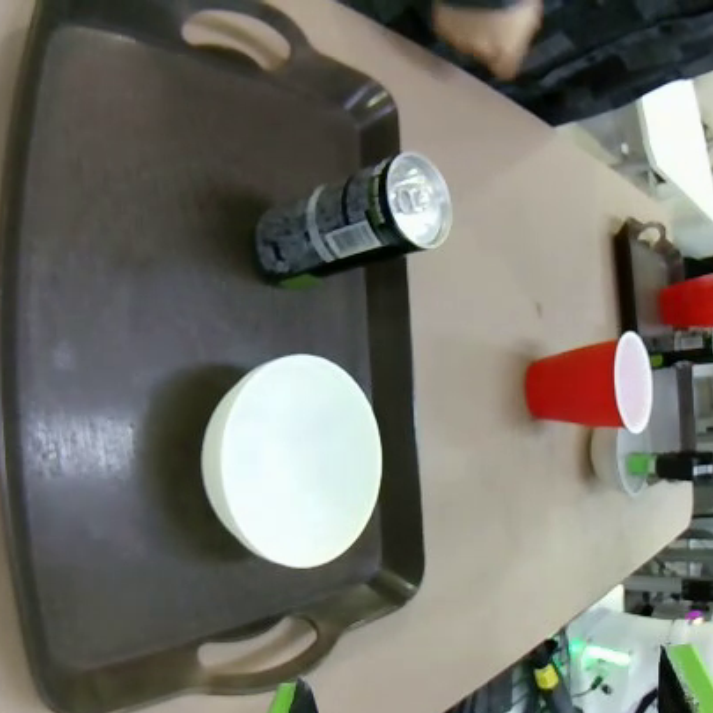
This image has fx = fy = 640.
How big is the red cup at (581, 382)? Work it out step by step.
True size ~ 13.2 cm
Edge pixels: (525, 382), (652, 382)
Apparent size = 652 - 525 = 127 px
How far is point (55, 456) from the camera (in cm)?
27.7
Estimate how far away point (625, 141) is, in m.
1.17
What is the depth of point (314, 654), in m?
0.38
